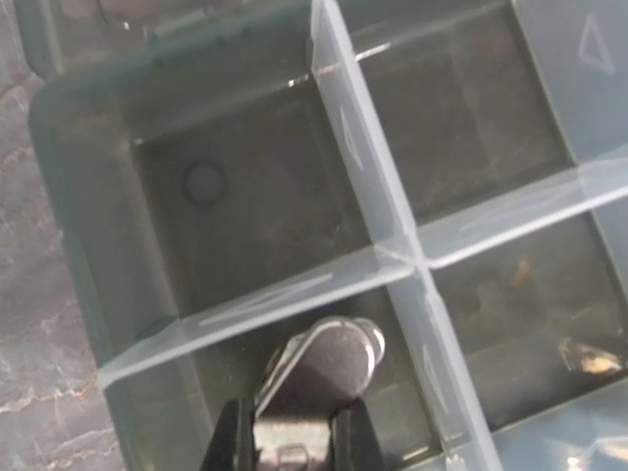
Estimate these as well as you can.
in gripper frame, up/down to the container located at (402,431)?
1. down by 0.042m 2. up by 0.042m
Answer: 1.
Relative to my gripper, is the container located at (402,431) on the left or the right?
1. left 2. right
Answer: 2.
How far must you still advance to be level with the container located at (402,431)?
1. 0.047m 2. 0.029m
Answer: 2.
